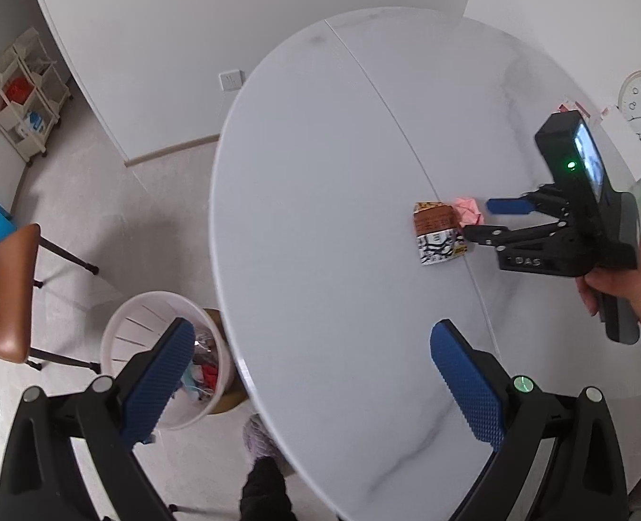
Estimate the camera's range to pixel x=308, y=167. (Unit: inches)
It's roughly 12.2 in from the lens.
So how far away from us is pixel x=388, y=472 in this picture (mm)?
It's roughly 200 mm from the lens.
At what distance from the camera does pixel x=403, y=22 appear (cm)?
Approximately 49.1 cm.
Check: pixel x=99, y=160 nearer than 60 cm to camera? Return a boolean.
False
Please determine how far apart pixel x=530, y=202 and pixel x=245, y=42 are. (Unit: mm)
That's roughly 1099 mm.
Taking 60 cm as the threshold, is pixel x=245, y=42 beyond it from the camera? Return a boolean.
True
